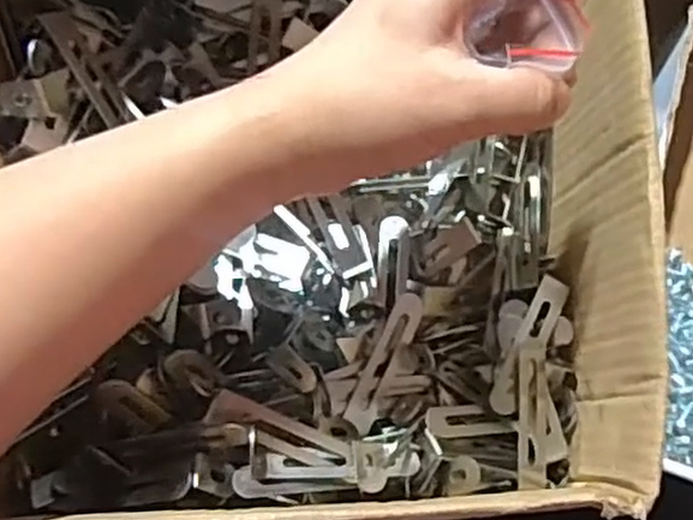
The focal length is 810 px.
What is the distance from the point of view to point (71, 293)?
25.5 cm

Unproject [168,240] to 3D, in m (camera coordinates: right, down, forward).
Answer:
(-0.057, -0.005, 0.268)

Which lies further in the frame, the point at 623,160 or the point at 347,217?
the point at 347,217

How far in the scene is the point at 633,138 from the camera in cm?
32.6

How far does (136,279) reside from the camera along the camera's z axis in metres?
0.270

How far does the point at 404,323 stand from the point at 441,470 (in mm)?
72

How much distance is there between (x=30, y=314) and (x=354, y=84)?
0.398ft

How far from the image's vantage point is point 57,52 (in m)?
0.362

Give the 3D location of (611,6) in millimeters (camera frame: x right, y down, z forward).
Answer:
(114, -107, 343)

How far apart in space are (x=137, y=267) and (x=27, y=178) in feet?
0.137

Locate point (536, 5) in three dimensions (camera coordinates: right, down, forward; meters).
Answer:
(0.071, -0.093, 0.299)

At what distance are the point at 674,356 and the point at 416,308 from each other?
145 millimetres

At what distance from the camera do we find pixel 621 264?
0.333 meters

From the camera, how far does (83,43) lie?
370 mm

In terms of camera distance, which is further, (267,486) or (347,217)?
(347,217)

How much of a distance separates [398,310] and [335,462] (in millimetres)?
80

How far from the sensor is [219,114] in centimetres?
26.6

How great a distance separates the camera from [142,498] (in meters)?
0.355

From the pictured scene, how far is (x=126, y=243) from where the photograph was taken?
25.9cm

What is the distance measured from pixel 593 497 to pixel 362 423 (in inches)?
4.66
